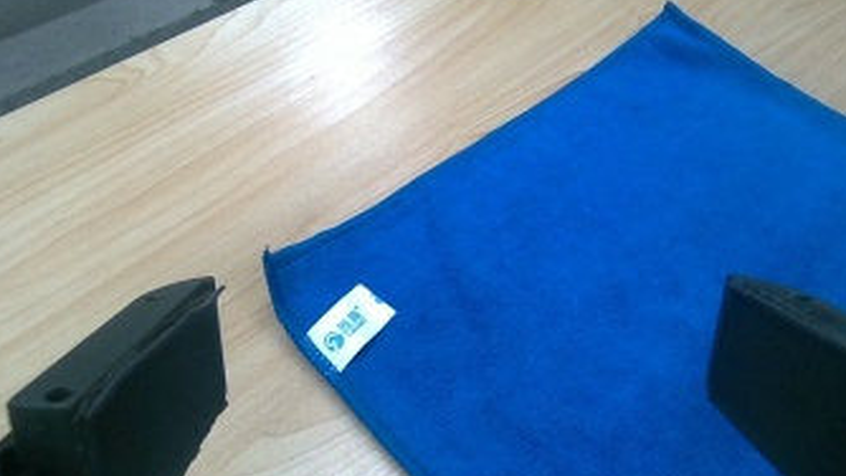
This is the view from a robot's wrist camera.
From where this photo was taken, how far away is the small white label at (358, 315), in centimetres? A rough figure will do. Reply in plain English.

The small white label at (358, 315) appears at a camera distance of 23 cm.

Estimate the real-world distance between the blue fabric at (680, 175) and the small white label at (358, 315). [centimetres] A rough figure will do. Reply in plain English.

The segment joining the blue fabric at (680, 175) and the small white label at (358, 315) has a length of 18 cm.

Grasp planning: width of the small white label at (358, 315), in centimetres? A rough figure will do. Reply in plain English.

Edge to edge, the small white label at (358, 315) spans 2 cm.

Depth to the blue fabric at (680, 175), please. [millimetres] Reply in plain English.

The distance between the lens and the blue fabric at (680, 175) is 274 mm.

